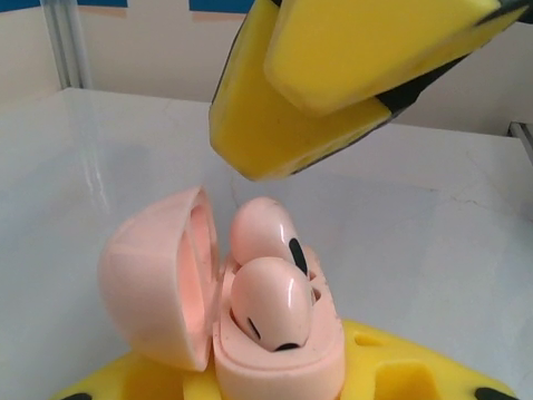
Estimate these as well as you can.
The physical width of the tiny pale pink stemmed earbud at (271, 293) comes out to 1.3 centimeters.
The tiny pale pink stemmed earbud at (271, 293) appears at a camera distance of 6.7 centimeters.
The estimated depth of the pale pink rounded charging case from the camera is 6.1 centimeters.
